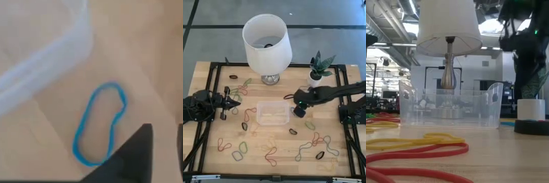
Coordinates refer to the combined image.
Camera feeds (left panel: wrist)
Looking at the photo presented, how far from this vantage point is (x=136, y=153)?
6.9cm

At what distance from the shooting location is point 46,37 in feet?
0.657

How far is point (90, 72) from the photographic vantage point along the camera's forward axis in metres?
0.194

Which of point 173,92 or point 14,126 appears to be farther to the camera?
point 14,126

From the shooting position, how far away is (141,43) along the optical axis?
0.187 m

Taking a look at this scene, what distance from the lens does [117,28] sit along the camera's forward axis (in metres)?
0.191

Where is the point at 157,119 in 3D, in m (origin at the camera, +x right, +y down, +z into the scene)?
(0.055, 0.024, 0.183)

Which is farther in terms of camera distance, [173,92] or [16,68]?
[16,68]

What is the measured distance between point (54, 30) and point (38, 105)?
0.209 feet

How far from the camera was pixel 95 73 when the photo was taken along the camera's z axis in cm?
19.3

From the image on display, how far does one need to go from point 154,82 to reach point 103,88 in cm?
4.3

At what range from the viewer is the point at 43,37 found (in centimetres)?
20.1

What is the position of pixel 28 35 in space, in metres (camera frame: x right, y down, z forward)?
(-0.050, -0.046, 0.203)

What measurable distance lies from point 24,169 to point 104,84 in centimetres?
9.6

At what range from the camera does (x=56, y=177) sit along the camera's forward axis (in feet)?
0.644

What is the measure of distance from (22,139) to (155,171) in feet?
0.372

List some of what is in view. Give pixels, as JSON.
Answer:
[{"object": "blue band", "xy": [98, 124]}]
